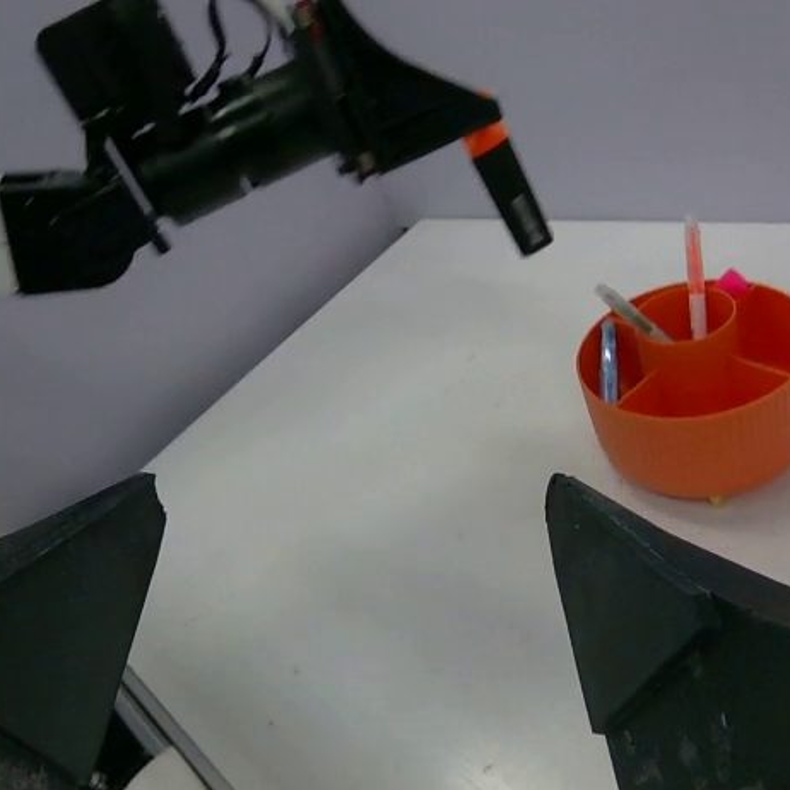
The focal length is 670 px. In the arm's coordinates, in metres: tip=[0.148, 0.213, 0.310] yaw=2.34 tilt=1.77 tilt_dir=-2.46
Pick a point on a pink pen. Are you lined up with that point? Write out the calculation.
Pink pen: at (695, 257)
Where the gripper would land if lowered vertically: below the image
Gap right in the image ≈ 0.158 m
Gap up in the image ≈ 0.301 m
Image right, in the arm's axes = (cos(yaw), sin(yaw)) = (cos(2.34), sin(2.34)) = (-0.696, 0.718)
Image up, in the arm's axes = (-sin(yaw), cos(yaw)) = (-0.718, -0.696)
Move = gap right × image right + gap up × image up = 0.158 × (-0.696, 0.718) + 0.301 × (-0.718, -0.696) = (-0.326, -0.096) m
Target = tip + move = (0.148, 0.213) + (-0.326, -0.096) = (-0.178, 0.117) m
Distance to move = √((-0.326)² + (-0.096)²) = 0.340 m
Lined up (within 0.02 m)? 0.340 ≥ 0.02, so no
